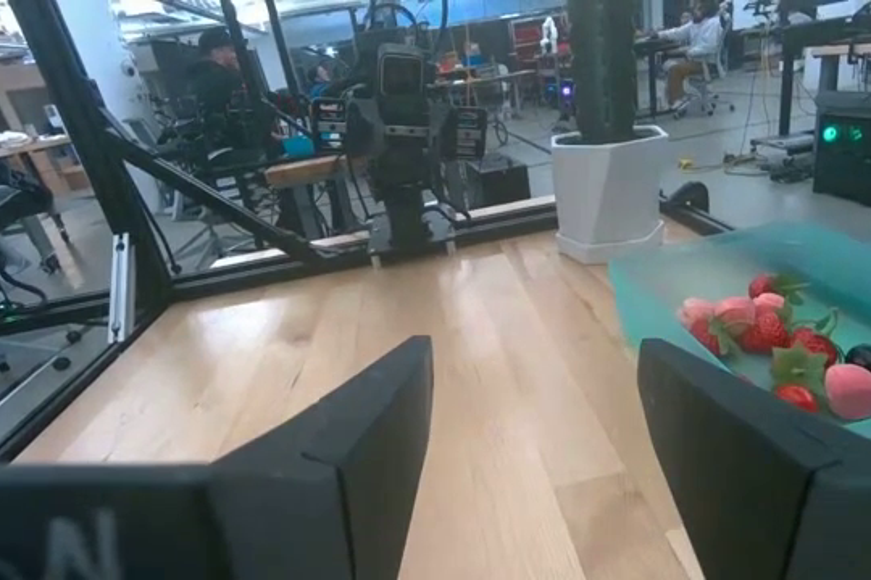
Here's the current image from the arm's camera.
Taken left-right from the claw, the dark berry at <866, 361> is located 0.240 m right.
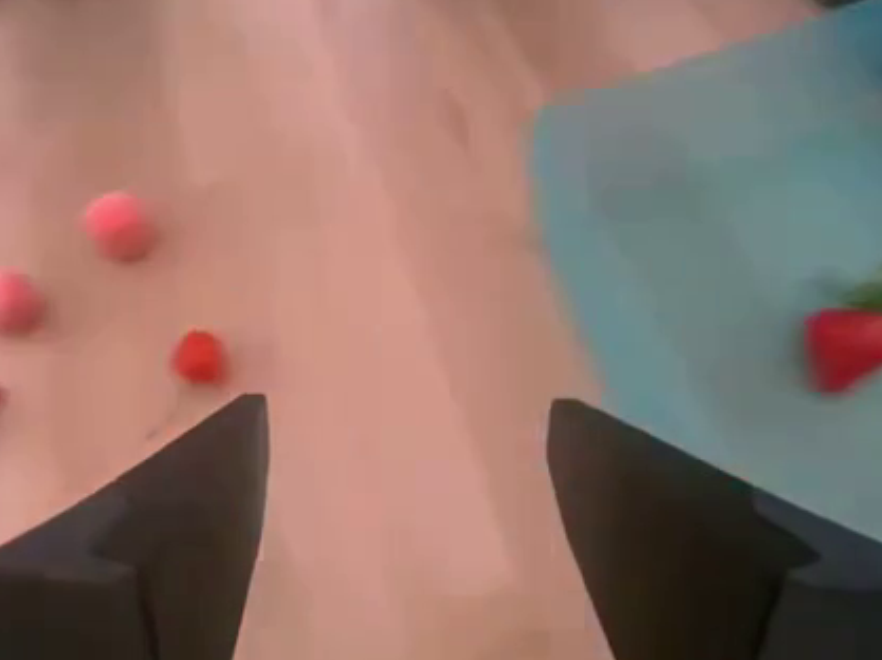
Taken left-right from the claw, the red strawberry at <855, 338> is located 0.181 m right.
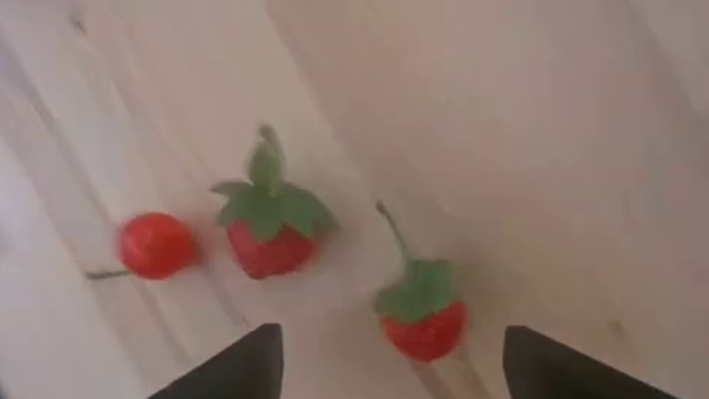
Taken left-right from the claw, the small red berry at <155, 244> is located 0.080 m left.
